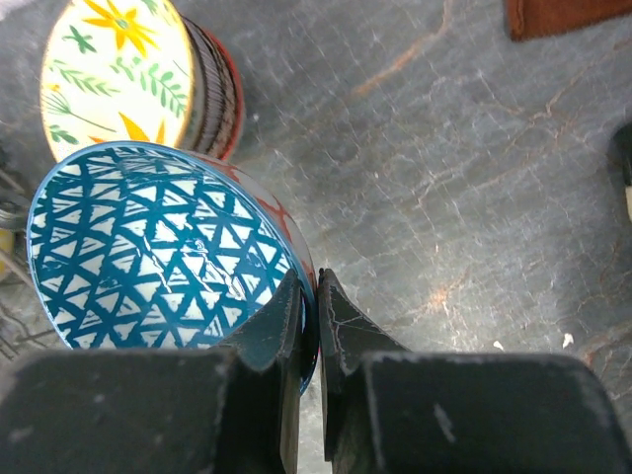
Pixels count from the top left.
The scene depth at the spot at pixel (54, 118) is 24.5 cm.
From the camera's viewpoint, the farther of the spot at pixel (289, 345) and the spot at pixel (31, 77) is the spot at pixel (31, 77).
The distance from the camera to the spot at pixel (259, 288) comes out to 17.7 cm.
As far as I can tell, the spot at pixel (308, 238) is 31.0 cm from the camera.
Measured from the camera, the closer of the spot at pixel (610, 261) and the spot at pixel (8, 302) is the spot at pixel (610, 261).
